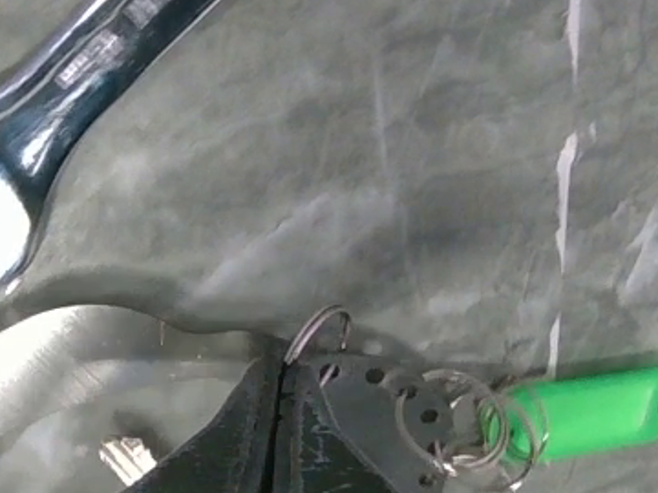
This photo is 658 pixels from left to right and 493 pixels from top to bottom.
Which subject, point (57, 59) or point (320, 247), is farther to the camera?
point (320, 247)

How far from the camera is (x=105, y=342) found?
0.158 m

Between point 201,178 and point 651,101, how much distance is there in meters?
0.085

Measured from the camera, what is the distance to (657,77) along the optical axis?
0.483ft

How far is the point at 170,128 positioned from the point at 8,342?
0.182 ft

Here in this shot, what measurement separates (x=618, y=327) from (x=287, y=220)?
0.254ft

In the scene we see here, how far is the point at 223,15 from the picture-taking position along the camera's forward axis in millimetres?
133

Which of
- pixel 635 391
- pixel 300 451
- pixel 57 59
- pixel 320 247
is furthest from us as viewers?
pixel 635 391

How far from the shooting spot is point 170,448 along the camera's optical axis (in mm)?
172

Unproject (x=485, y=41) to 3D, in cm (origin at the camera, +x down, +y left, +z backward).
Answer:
(-3.6, -2.7, -14.1)

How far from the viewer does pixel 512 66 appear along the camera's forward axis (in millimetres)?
143

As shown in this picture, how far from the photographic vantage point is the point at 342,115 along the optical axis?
143 millimetres

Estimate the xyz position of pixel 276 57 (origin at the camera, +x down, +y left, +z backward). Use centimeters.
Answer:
(-3.2, 0.9, -13.7)

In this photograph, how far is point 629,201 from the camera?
0.158 meters

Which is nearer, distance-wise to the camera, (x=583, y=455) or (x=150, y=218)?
(x=150, y=218)

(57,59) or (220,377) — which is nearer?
(57,59)

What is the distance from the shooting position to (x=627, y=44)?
0.472 ft

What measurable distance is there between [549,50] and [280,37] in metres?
0.048

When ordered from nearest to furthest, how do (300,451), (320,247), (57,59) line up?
(300,451)
(57,59)
(320,247)

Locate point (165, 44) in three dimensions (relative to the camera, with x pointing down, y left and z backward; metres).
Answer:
(-0.034, 0.027, -0.133)

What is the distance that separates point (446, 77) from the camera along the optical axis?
14.3 cm

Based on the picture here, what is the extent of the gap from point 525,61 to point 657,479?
11.5 centimetres

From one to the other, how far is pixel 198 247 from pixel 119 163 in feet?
0.071
